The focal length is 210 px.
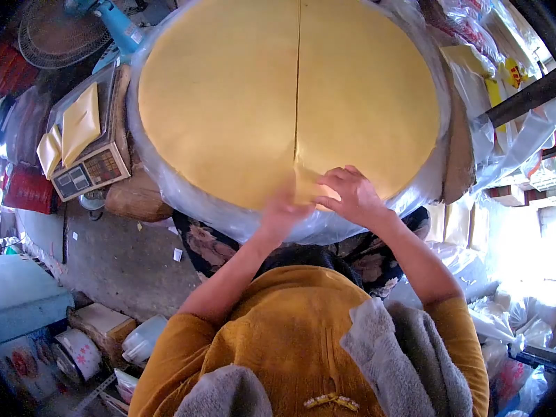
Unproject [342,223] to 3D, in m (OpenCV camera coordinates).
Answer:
(0.146, 0.036, 0.472)

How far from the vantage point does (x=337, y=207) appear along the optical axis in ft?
1.136

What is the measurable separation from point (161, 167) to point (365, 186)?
40.4 centimetres

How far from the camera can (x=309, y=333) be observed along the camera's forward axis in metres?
0.243

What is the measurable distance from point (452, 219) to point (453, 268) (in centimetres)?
26.3

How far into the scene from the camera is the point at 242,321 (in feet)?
0.832

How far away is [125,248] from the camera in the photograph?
83.3cm

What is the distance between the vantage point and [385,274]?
472 mm

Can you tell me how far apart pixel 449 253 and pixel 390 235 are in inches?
25.04

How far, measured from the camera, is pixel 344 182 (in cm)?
33.0

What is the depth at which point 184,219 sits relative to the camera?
473mm

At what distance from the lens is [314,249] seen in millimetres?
493

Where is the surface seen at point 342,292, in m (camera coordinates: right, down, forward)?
(0.109, 0.142, 0.331)

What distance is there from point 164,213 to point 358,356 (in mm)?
468

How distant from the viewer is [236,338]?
22.3cm

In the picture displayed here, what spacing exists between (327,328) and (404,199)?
1.099ft

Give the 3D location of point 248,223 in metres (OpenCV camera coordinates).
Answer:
(-0.058, 0.029, 0.419)
